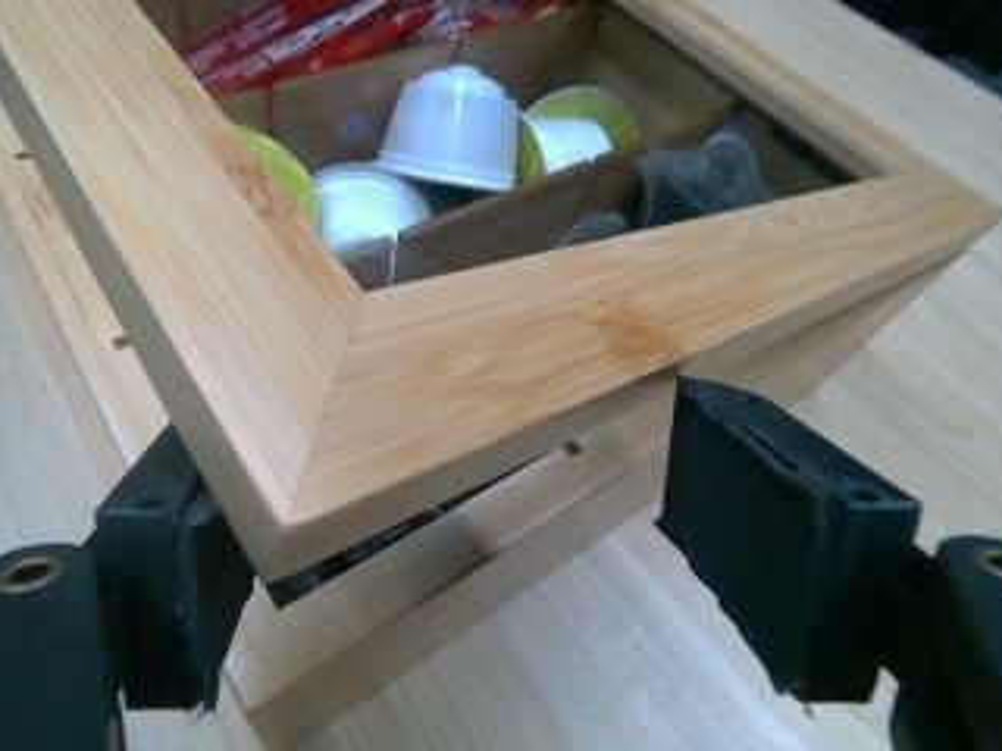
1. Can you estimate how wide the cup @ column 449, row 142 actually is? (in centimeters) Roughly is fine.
Somewhere near 4 centimeters.
